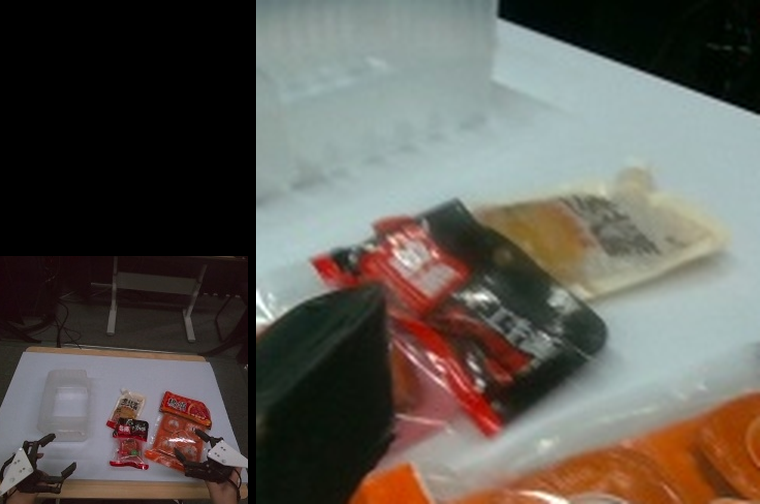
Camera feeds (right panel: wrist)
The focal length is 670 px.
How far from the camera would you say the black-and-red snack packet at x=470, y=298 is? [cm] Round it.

28

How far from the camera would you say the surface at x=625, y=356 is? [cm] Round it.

28

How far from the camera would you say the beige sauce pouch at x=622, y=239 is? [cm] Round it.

33

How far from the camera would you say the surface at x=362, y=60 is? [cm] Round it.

53

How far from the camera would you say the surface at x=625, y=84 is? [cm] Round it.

55

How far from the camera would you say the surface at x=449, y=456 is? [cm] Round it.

24

